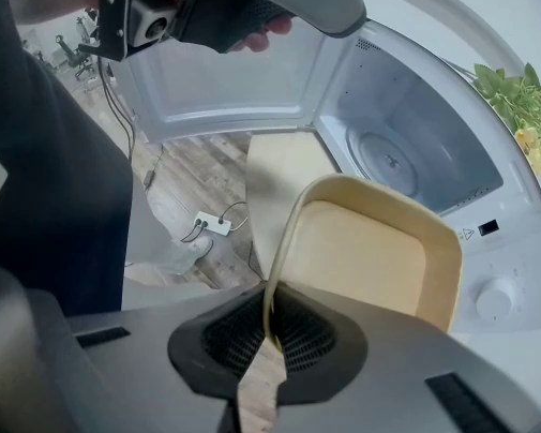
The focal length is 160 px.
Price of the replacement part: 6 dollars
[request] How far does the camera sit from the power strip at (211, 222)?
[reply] 37.6 inches
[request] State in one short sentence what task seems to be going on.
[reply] A gripper seems to be moving a container into or out of a microwave.
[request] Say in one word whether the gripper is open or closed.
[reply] Closed
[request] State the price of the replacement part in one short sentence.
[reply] The replacement part costs 6 dollars.
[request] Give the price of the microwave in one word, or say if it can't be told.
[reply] Unknown
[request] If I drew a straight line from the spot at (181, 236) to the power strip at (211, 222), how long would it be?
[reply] 8.2 inches
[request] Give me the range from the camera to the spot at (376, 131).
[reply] 13.3 inches
